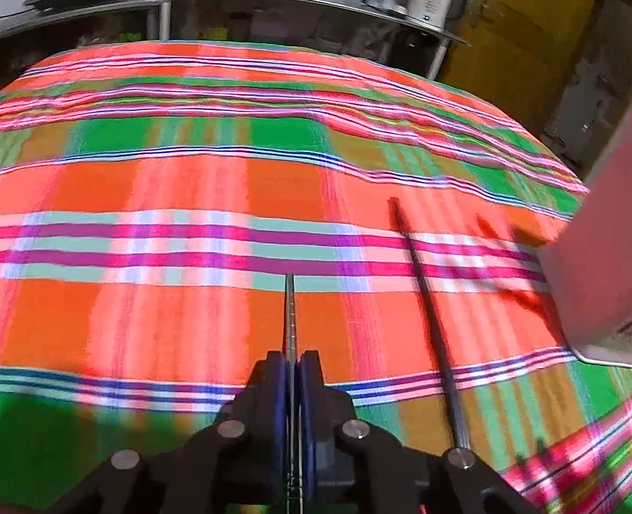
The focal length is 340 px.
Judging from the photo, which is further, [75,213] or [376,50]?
[376,50]

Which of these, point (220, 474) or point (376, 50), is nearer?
point (220, 474)

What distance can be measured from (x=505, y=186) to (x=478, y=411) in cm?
21.6

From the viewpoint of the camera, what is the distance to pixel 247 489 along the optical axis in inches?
2.49

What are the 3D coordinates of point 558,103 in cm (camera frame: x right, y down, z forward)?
(241.0, -151.4, 248.8)

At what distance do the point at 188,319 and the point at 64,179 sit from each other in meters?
0.12

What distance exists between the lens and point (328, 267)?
159 mm

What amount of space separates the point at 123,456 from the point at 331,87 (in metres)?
0.32

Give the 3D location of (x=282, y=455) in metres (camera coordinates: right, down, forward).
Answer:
(-0.007, 0.048, 0.072)

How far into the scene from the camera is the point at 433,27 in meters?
1.00

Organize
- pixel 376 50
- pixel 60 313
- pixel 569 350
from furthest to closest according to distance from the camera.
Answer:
pixel 376 50, pixel 569 350, pixel 60 313

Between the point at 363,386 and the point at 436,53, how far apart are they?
1.39m

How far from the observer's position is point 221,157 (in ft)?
0.61

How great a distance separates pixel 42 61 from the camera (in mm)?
297

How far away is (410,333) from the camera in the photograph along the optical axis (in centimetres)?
14.7

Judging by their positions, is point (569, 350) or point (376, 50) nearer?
point (569, 350)

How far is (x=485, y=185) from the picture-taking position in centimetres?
25.8

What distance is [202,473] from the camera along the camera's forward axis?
60 mm

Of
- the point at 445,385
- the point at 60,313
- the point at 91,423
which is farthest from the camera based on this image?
the point at 445,385

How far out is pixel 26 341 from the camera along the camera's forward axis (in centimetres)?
9.6

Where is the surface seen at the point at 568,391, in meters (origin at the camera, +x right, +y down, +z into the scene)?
(0.148, 0.074, 0.146)

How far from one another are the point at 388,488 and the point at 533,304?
17.5cm

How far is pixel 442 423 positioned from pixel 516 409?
0.152 ft
